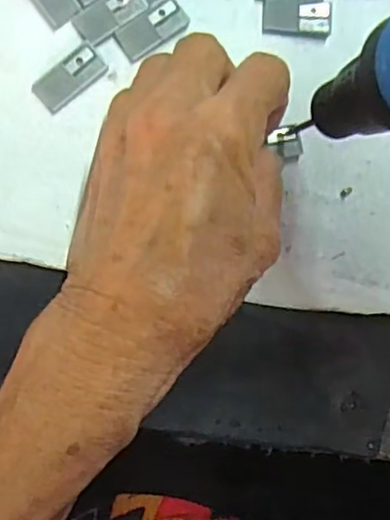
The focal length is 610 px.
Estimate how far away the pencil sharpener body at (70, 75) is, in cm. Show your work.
Opposite edges: (40, 101), (98, 55)
Real span ≈ 2.8 cm
Span in the image = √((98 - 40)² + (101 - 55)²) = 74 px
Depth = focal length × real span / span in the image = 610 × 2.8 / 74 = 23.1 cm
